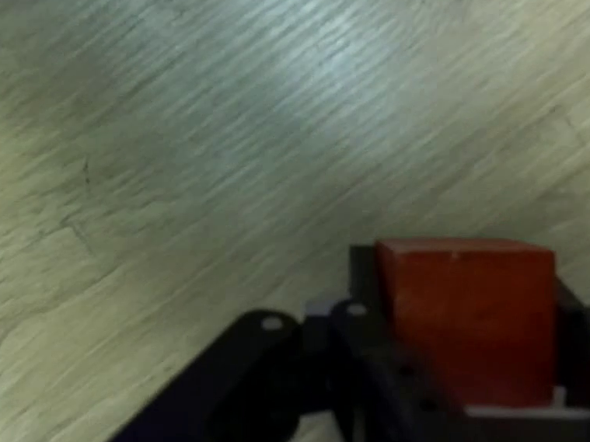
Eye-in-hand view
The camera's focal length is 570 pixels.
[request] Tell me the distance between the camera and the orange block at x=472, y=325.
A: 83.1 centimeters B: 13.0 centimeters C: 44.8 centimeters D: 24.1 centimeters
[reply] B
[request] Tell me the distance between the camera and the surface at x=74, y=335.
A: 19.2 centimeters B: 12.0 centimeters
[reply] A
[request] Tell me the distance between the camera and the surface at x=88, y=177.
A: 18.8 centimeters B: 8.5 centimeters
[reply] A
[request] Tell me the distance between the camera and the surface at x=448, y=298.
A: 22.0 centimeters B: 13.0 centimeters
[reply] B
